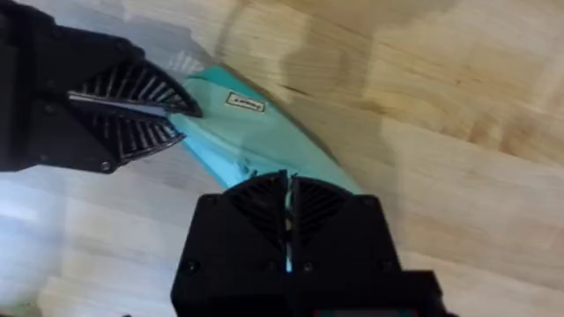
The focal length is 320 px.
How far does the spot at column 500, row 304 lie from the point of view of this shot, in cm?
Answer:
about 39.5 cm
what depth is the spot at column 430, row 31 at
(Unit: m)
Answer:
about 0.293 m
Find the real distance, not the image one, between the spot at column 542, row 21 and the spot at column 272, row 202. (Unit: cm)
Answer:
about 31.1 cm
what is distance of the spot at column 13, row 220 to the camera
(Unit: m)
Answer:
about 0.361 m
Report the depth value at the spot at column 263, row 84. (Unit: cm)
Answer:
about 31.0 cm
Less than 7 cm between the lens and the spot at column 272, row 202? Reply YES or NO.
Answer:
NO
